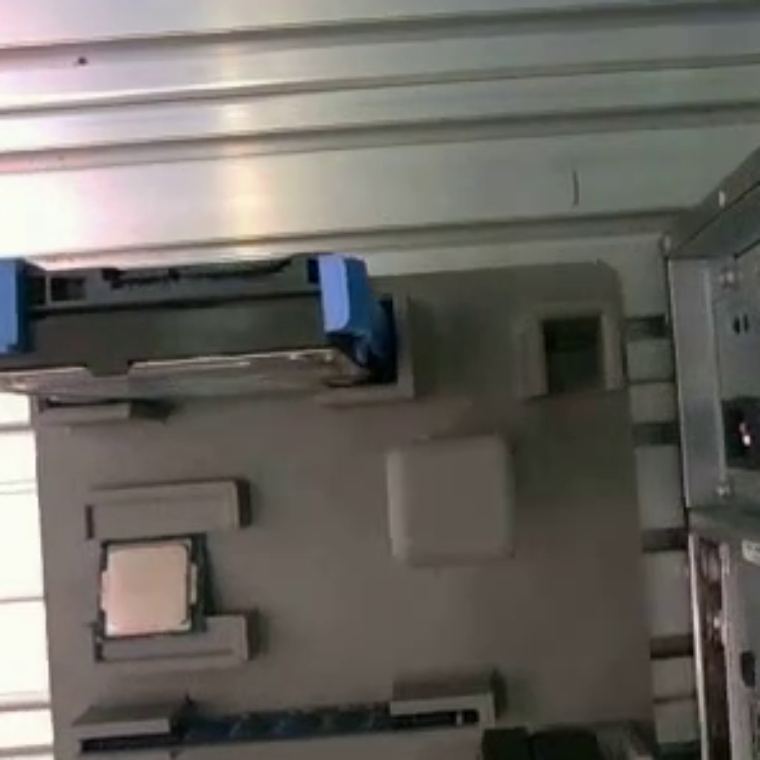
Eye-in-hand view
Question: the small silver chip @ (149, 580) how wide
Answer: 0.034 metres

